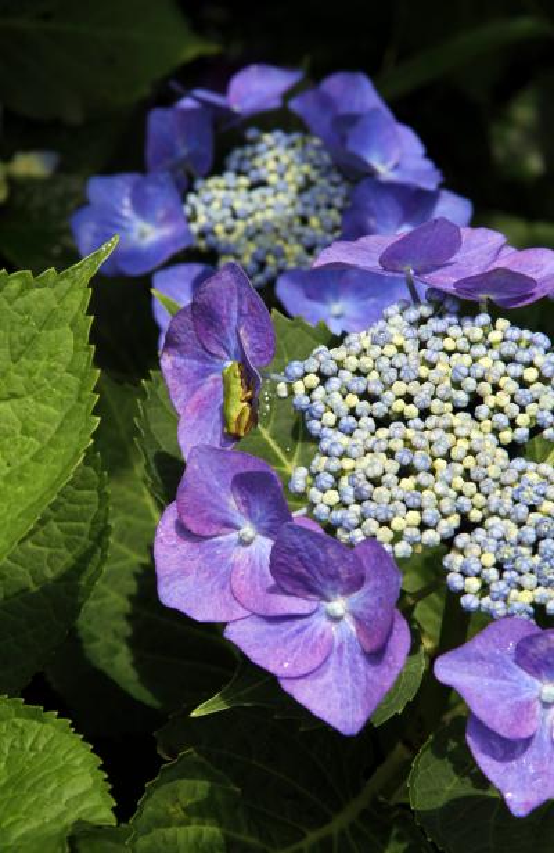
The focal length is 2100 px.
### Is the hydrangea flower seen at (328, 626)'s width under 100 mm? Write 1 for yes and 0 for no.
1

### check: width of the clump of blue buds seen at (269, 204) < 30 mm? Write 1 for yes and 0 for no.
0

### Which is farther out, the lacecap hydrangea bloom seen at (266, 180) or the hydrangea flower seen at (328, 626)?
the lacecap hydrangea bloom

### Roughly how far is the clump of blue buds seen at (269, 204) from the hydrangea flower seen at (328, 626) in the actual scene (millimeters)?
181 mm

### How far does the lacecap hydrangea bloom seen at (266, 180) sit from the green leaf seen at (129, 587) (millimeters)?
131 mm

